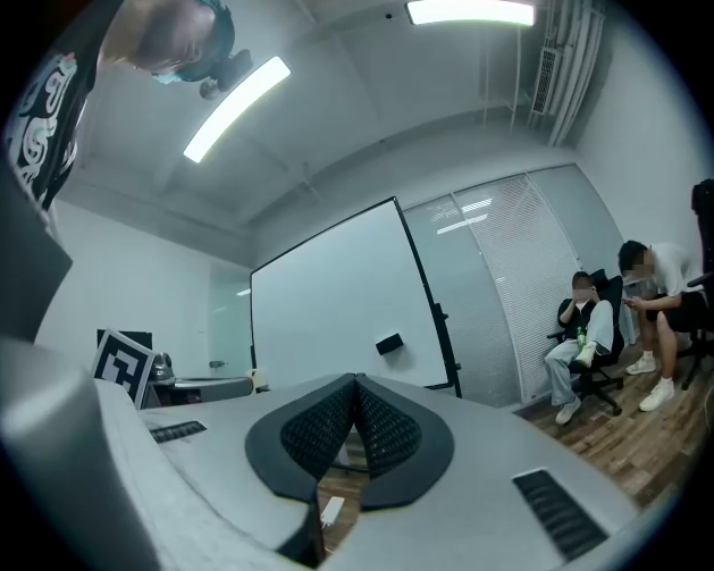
As seen in the photo, which lies farther from the camera: point x=475, y=159 or point x=447, y=349?
Answer:
Comparing point x=447, y=349 and point x=475, y=159, the more distant object is point x=475, y=159.
As seen in the photo, which lies farther from the camera: point x=442, y=142 or point x=479, y=383?
Answer:
Comparing point x=479, y=383 and point x=442, y=142, the more distant object is point x=442, y=142.
As seen in the photo, which lies farther from the camera: point x=448, y=267 or point x=324, y=408?
Answer:
Comparing point x=324, y=408 and point x=448, y=267, the more distant object is point x=448, y=267.
Quick sanity check: point x=210, y=334 more than 400cm out from the camera? Answer yes or no.
Answer:
no
Next, the distance between point x=479, y=383 and point x=448, y=267. A rough figure will do.
Answer:
Going straight from point x=479, y=383 to point x=448, y=267 covers 116cm.
